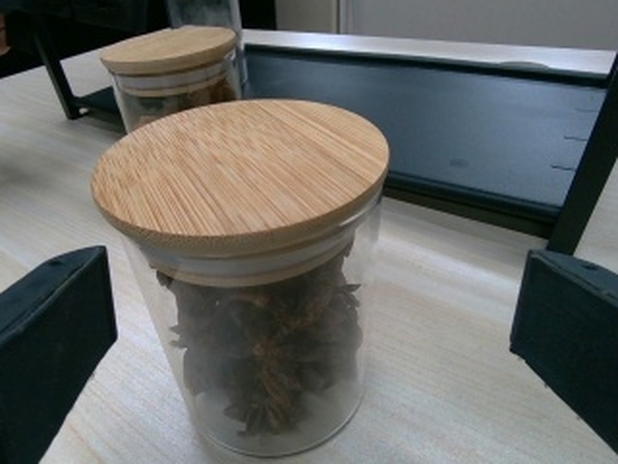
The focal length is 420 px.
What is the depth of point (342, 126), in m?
0.10
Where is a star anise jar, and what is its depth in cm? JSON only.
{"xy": [236, 188], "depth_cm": 7.9}
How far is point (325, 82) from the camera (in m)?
0.39
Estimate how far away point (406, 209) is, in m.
0.23
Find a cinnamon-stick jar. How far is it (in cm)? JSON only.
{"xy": [170, 66], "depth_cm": 17.0}
